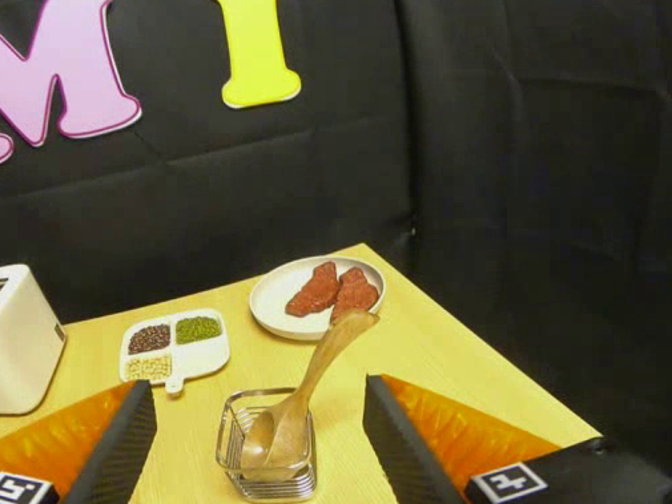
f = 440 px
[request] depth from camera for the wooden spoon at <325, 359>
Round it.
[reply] About 33 cm.
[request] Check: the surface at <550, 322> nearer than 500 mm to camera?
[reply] Nope.
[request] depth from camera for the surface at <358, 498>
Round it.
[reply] About 33 cm.
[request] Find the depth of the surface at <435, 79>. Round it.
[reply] About 90 cm.
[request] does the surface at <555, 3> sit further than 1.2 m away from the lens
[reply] Nope.
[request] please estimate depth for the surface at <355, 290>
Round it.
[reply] About 63 cm.
